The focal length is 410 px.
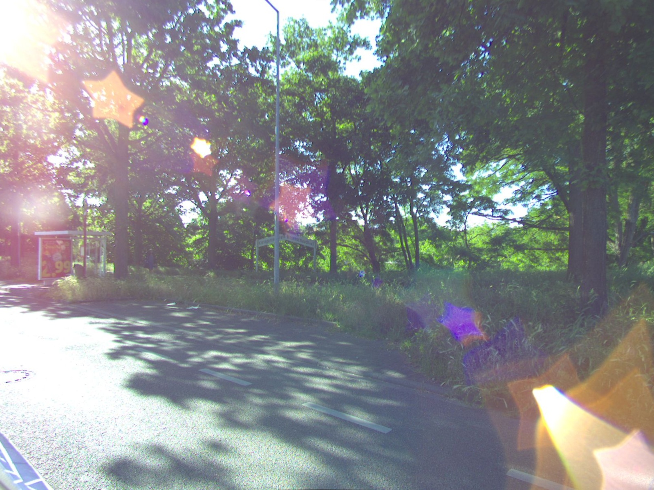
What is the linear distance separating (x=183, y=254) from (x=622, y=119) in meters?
34.4

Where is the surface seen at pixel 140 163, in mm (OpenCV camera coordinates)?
(-8874, -3751, 19340)

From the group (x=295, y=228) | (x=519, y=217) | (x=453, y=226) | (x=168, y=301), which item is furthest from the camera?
(x=295, y=228)

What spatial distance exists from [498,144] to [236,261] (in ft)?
69.8

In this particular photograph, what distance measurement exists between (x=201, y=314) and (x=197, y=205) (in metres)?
21.1

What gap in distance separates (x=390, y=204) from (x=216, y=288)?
23.3 feet

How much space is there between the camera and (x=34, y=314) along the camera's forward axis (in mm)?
10553

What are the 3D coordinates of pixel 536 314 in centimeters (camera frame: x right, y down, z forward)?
(291, 94, 570)

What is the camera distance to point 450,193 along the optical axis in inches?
889

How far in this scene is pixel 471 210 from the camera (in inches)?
838

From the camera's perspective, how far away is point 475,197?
22.2m

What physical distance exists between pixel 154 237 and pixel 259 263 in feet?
35.9

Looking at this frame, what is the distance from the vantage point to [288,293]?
10.5m

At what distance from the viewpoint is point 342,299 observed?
358 inches

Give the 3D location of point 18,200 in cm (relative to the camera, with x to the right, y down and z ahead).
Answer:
(-1888, -266, 2478)

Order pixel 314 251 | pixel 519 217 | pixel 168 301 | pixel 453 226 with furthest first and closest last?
pixel 314 251 > pixel 453 226 > pixel 519 217 > pixel 168 301

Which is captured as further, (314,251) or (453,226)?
(314,251)

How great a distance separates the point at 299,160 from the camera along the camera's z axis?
60.8ft

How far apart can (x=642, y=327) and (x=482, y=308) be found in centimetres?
214

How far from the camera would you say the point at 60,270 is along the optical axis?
18.8 metres

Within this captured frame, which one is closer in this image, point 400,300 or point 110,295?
point 400,300

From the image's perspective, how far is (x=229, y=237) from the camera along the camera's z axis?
1145 inches

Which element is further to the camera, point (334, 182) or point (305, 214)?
point (305, 214)
